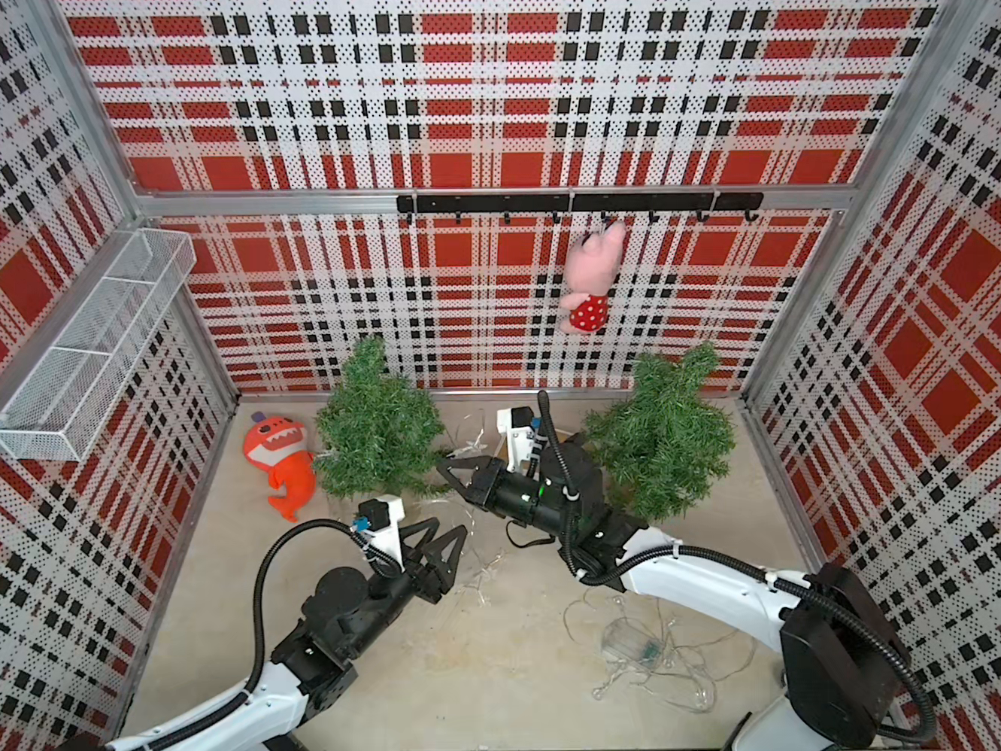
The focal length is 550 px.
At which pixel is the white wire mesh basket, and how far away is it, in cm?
(61, 413), 69.5 cm
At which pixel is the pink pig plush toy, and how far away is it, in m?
(594, 263), 0.918 m
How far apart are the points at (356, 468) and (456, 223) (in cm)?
43.2
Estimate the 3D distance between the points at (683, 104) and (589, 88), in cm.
14.7
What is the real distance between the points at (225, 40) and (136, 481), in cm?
68.9
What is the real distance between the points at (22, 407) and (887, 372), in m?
1.222
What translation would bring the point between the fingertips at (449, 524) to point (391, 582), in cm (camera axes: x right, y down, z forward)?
-6.8, 5.8, -8.3
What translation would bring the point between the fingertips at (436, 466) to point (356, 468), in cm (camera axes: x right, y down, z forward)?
-11.9, 0.4, 3.9
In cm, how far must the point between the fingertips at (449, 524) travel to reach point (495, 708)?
30.3
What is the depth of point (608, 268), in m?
0.947
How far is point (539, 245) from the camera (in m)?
1.008
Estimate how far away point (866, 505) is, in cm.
92.8
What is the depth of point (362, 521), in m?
0.650
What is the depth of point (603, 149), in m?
0.872
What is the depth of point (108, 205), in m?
0.876
